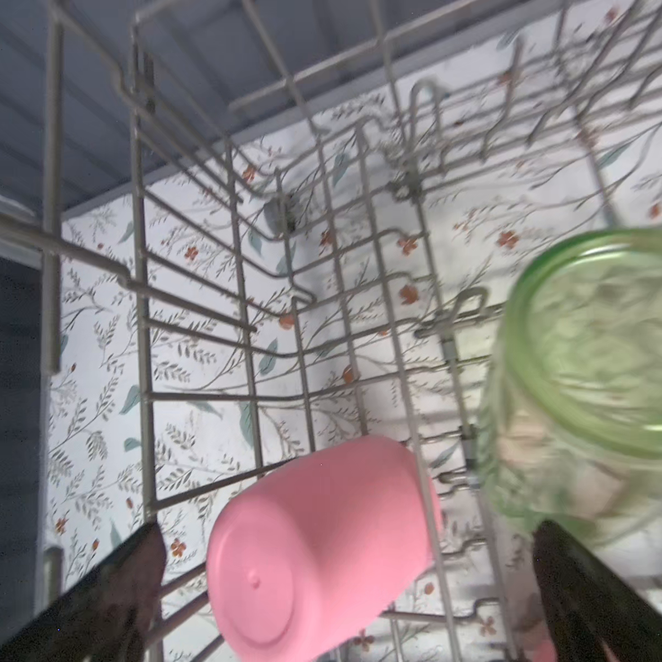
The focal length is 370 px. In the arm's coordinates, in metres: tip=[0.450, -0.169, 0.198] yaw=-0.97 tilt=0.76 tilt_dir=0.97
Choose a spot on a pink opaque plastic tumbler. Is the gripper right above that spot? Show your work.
Pink opaque plastic tumbler: at (320, 539)
Where the gripper would land: (406, 489)
Offset right in the picture ~ -0.023 m
Offset up in the picture ~ -0.009 m
Picture right, in the arm's axes = (cos(yaw), sin(yaw)) = (cos(-0.97), sin(-0.97)) = (0.565, -0.825)
Picture up, in the arm's axes = (-sin(yaw), cos(yaw)) = (0.825, 0.565)
Move = offset right * picture right + offset up * picture up = -0.023 * (0.565, -0.825) + (-0.009) * (0.825, 0.565) = (-0.020, 0.014) m
Goal = tip + move = (0.450, -0.169) + (-0.020, 0.014) = (0.430, -0.155) m
Length of the move = sqrt((-0.020)**2 + 0.014**2) = 0.024 m
Lined up (within 0.02 m)? 0.024 >= 0.02, so no
